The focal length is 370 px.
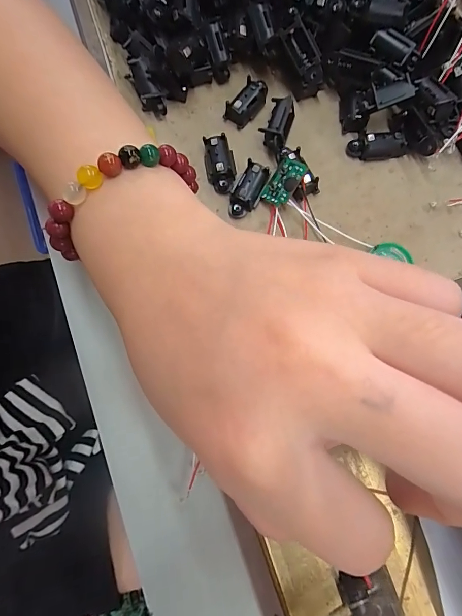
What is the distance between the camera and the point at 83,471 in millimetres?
358

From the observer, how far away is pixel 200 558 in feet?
0.67

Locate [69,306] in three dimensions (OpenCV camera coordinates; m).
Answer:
(-0.093, -0.003, 0.227)

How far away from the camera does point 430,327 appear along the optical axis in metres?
0.08

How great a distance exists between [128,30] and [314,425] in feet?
0.89

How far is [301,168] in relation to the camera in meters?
0.21

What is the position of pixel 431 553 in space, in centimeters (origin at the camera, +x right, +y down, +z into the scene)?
(7.4, 8.9, 13.8)

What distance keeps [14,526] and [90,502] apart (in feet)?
0.23

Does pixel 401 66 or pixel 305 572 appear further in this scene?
pixel 401 66

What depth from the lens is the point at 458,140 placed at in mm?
216

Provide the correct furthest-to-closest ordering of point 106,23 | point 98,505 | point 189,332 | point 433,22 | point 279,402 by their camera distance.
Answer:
point 98,505 → point 106,23 → point 433,22 → point 189,332 → point 279,402

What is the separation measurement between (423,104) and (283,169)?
9.7 cm

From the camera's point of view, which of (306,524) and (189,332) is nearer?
(306,524)

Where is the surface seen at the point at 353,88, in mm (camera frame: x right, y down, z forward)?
(81, -144, 226)

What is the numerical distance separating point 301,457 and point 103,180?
0.364ft

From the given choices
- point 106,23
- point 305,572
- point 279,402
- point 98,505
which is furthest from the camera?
point 98,505

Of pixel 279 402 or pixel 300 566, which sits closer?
pixel 279 402

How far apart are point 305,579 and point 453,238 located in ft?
0.65

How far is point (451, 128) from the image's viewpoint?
0.22 meters

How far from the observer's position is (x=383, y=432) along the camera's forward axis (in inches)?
2.88

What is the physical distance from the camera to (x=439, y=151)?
0.21 meters

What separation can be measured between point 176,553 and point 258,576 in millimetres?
44

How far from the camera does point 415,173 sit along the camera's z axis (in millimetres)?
226
